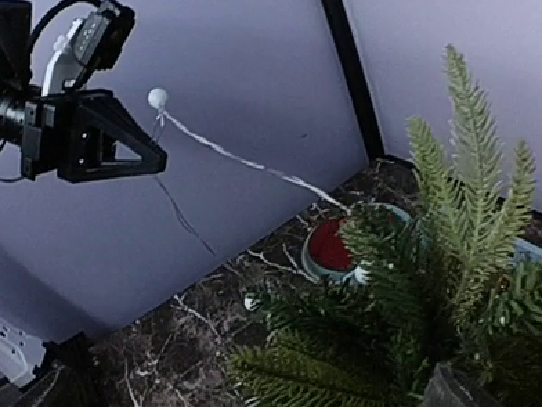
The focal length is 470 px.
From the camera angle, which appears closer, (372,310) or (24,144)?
(372,310)

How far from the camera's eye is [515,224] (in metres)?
0.19

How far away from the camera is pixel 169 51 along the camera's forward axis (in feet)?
2.46

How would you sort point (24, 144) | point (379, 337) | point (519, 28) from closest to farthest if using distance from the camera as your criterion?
1. point (379, 337)
2. point (24, 144)
3. point (519, 28)

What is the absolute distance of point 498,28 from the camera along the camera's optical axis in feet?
1.96

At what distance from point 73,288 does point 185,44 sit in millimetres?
478

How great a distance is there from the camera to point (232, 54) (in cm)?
81.1

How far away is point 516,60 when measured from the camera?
60.2 cm

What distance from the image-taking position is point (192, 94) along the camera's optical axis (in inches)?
31.44

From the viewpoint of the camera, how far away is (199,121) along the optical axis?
822 mm

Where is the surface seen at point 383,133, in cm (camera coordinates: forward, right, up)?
(100.1, 24.5, 14.9)

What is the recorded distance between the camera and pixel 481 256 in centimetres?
21.3

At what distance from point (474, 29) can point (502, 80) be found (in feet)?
0.29

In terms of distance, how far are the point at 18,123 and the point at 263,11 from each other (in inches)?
22.73

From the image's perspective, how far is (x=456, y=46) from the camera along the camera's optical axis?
0.69 metres

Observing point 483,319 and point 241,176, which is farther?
point 241,176

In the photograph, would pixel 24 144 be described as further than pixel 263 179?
No

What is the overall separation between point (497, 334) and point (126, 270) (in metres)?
0.76

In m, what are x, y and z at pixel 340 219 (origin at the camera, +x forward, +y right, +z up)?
(0.842, 0.125, -0.029)

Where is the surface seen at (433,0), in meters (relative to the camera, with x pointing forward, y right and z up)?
(0.669, 0.260, 0.314)

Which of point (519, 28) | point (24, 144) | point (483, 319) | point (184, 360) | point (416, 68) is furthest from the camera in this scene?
point (416, 68)

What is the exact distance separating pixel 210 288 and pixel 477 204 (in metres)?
0.67

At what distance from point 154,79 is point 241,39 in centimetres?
17.7
